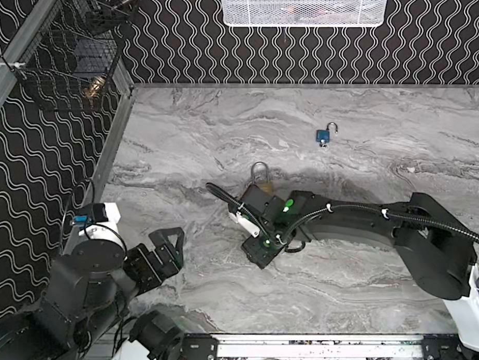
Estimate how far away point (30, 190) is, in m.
0.81
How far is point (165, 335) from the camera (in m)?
0.66
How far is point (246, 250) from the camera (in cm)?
78.1
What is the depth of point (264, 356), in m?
0.77
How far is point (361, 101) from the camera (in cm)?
119.5
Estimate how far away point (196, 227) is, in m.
0.93
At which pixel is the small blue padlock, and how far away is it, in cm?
(322, 135), 109.0 cm
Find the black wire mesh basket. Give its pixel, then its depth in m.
(69, 61), 0.956 m
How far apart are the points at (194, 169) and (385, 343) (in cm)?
61.5
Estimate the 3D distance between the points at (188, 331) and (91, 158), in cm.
55.6
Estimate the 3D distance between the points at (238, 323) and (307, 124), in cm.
55.2
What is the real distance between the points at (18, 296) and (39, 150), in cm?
30.0
